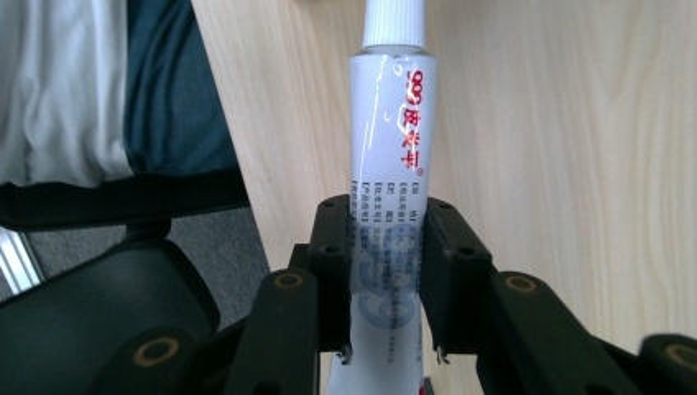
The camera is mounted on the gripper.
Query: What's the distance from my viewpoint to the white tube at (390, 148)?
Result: 8.9 cm
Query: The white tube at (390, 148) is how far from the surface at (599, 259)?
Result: 24.7 cm
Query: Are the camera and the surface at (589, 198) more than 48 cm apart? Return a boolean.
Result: False
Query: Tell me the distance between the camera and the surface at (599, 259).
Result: 25.7 cm
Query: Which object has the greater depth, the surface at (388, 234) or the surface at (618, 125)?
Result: The surface at (618, 125)
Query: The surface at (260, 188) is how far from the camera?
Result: 23.9 cm
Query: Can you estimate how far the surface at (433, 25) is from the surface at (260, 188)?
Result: 14.9 cm
